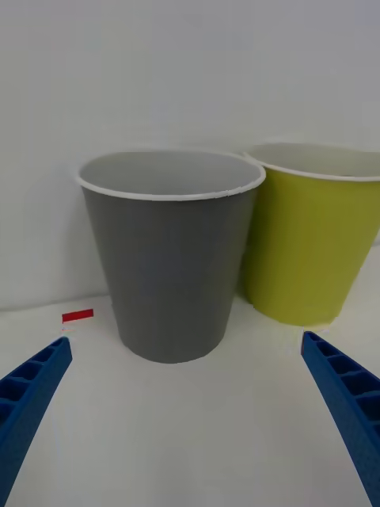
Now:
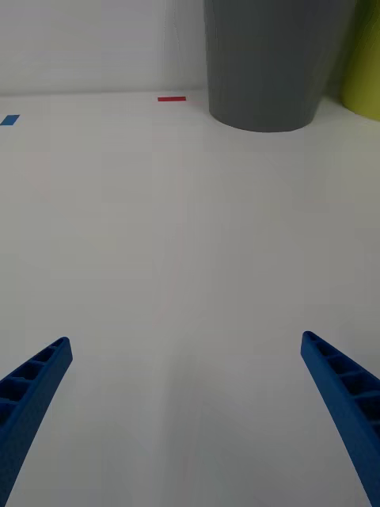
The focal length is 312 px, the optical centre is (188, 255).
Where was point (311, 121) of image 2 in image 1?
[225, 333]
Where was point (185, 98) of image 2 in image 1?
[92, 312]
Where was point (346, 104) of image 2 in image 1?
[254, 304]
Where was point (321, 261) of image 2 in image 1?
out of view
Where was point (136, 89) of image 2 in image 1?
[37, 304]
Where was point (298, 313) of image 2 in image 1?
out of view
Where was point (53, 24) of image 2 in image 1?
out of view
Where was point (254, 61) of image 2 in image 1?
[159, 312]
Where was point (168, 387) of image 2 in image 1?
out of view
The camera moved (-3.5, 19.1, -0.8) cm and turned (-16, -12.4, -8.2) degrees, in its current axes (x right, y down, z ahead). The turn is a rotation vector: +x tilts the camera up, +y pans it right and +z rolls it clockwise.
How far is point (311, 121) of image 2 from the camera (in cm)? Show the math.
In image 1: (225, 333)
Lens distortion: small
With the camera's turn undone = (225, 333) rotated by (16, 12.4, 8.2) degrees = (289, 255)
Disparity in y = 255 - 121 = 134 px
Pixels from centre = 255 - 255 = 0 px
Depth = (focal length * move down - pixels from centre * move ahead) / disparity = (312 * 19.1 - 0 * (-0.8)) / 134 = (5959.2 - 0) / 134 = 5959.2 / 134 = 44.5 cm
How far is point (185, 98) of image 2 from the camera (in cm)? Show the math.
In image 1: (92, 312)
Lens distortion: small
With the camera's turn undone = (92, 312) rotated by (16, 12.4, 8.2) degrees = (162, 215)
Disparity in y = 215 - 98 = 117 px
Pixels from centre = 215 - 255 = -40 px
Depth = (focal length * move down - pixels from centre * move ahead) / disparity = (312 * 19.1 - (-40) * (-0.8)) / 117 = (5959.2 - 32) / 117 = 5927.2 / 117 = 50.7 cm
